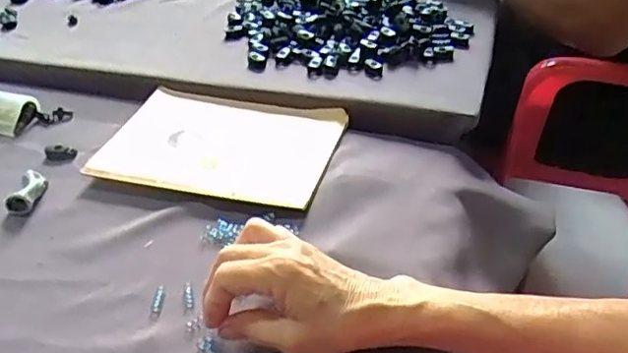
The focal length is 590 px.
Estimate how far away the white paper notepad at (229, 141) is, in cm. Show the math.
Endpoints: (80, 171), (347, 116)
Real size ≈ 25.3 cm
Size in pixels = √((347 − 80)² + (171 − 116)²) = 273 px
Depth = focal length × real size / size in pixels = 590 × 25.3 / 273 = 54.7 cm
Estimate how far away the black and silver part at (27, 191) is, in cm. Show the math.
Endpoints: (41, 174), (12, 214)
Real size ≈ 4.3 cm
Size in pixels = √((41 − 12)² + (214 − 174)²) = 49 px
Depth = focal length × real size / size in pixels = 590 × 4.3 / 49 = 51.8 cm
